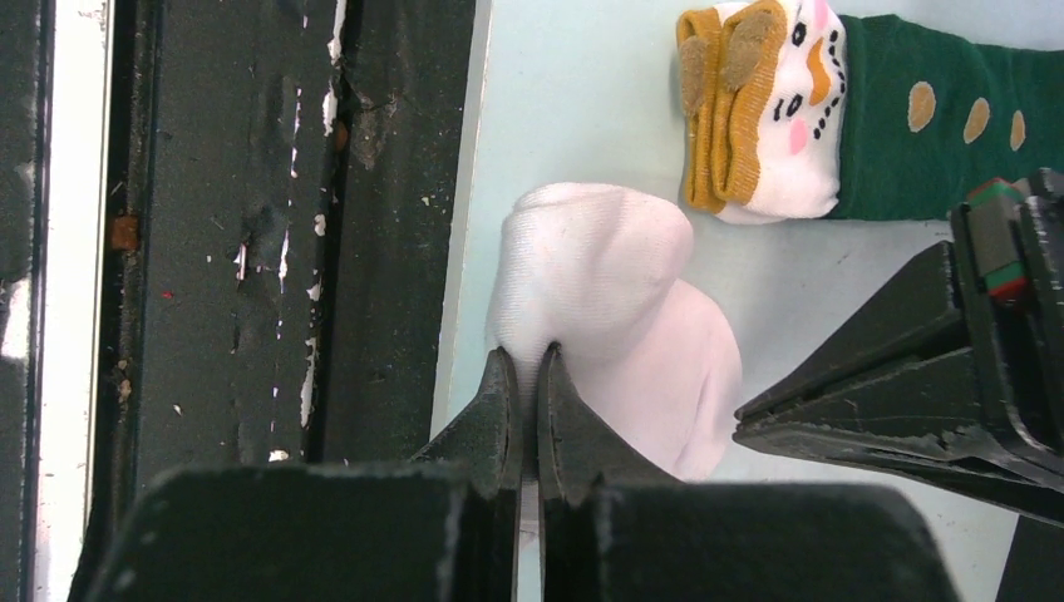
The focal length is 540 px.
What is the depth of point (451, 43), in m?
0.163
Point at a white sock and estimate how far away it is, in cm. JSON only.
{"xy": [592, 294], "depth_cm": 13.9}
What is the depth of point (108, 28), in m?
0.121
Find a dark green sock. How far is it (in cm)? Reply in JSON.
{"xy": [910, 172], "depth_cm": 21.5}
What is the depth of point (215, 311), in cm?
13.8
